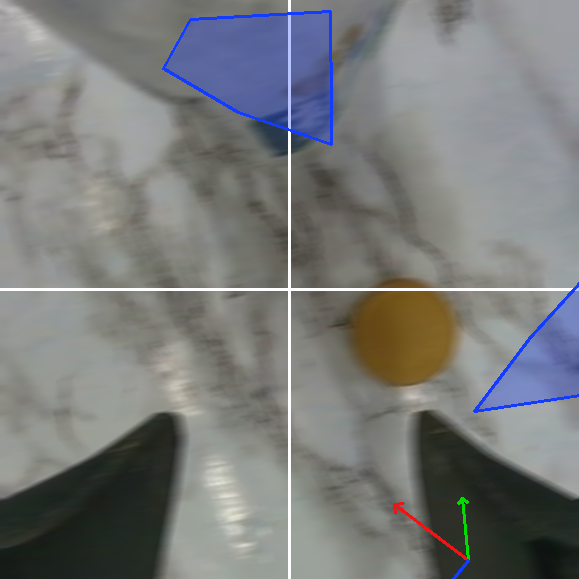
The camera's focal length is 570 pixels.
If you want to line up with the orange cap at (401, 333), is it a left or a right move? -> right
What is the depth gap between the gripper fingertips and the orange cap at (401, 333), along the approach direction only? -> 59 mm
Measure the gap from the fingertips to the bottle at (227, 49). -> 100 mm
